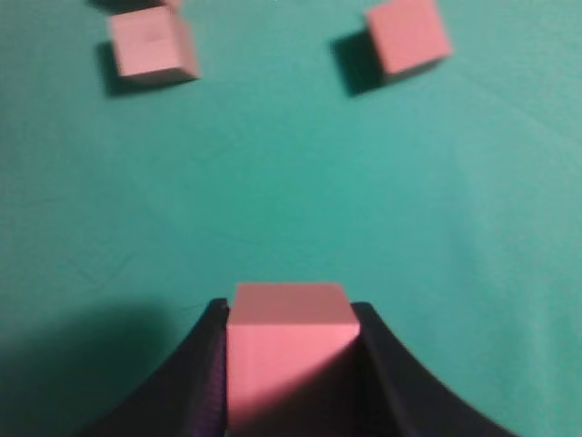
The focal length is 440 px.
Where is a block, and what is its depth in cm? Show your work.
Pixel: (292, 332)
Edges: (226, 360), (354, 360)
Apparent size = 354 - 226 = 128 px
Actual size ≈ 2.9 cm
Depth = focal length · actual size / apparent size = 440 · 2.9 / 128 = 10.0 cm
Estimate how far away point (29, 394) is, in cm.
27.4
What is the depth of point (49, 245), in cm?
26.4
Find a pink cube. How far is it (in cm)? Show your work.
Pixel: (152, 45)
Edges: (114, 54), (190, 39)
Apparent size = √((190 - 114)² + (54 - 39)²) = 77 px
Actual size ≈ 4.1 cm
Depth = focal length · actual size / apparent size = 440 · 4.1 / 77 = 23.4 cm
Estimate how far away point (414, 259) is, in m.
0.244
